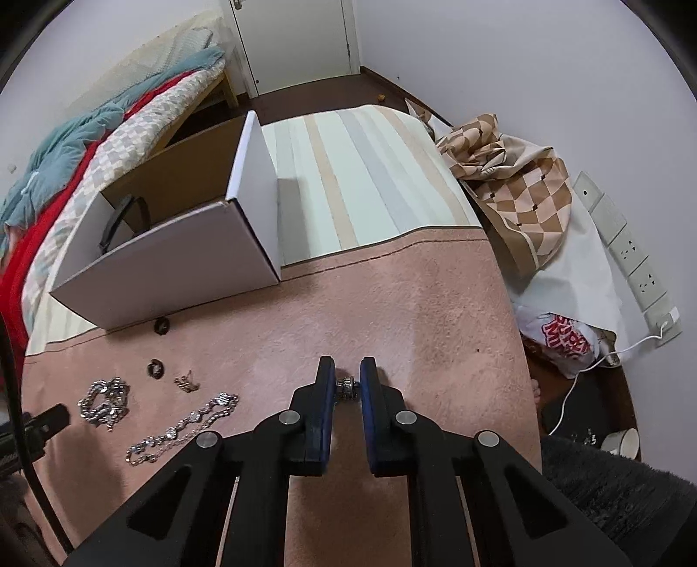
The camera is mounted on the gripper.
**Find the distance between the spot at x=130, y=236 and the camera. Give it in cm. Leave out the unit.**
21.3

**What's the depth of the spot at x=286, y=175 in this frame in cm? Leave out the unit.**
22.2

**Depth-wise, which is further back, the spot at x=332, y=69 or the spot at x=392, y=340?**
spot at x=332, y=69

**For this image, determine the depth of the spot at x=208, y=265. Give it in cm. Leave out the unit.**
13.4

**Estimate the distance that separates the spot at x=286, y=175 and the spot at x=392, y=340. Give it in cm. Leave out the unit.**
17.5

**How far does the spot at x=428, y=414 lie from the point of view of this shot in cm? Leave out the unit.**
11.8

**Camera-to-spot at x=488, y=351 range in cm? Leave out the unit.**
12.9

